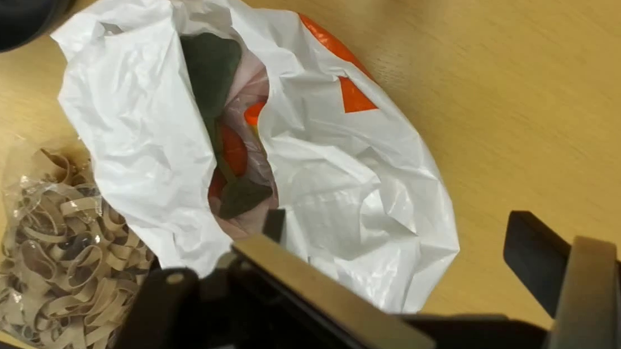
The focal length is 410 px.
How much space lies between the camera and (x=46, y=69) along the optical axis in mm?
452

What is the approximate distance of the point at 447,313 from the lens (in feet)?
1.841

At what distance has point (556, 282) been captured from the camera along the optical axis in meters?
0.129

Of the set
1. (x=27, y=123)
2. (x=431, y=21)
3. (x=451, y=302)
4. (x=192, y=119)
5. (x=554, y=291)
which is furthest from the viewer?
(x=451, y=302)

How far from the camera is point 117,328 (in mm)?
498

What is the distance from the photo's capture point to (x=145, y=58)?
265mm

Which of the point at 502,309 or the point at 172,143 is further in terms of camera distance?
the point at 502,309

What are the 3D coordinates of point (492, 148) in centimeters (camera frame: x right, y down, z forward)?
(21.2, -3.0, 47.1)

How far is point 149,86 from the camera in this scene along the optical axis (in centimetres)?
27.0

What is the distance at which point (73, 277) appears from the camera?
0.474 meters

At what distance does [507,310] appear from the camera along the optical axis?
556 mm

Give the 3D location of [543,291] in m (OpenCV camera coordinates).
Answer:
(0.078, 0.039, 0.135)

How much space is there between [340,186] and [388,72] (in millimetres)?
206

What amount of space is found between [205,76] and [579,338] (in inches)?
13.09

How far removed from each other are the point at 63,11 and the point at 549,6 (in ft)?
1.599

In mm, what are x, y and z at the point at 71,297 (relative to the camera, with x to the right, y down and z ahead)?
(-273, 141, 479)

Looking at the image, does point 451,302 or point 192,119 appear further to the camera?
point 451,302

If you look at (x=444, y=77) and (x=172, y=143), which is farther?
(x=444, y=77)

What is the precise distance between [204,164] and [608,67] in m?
0.437

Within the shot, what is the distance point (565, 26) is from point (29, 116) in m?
0.592

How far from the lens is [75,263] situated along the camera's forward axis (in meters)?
0.468

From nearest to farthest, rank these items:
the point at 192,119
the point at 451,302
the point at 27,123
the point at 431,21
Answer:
the point at 192,119, the point at 431,21, the point at 27,123, the point at 451,302

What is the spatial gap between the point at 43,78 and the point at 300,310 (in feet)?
1.598
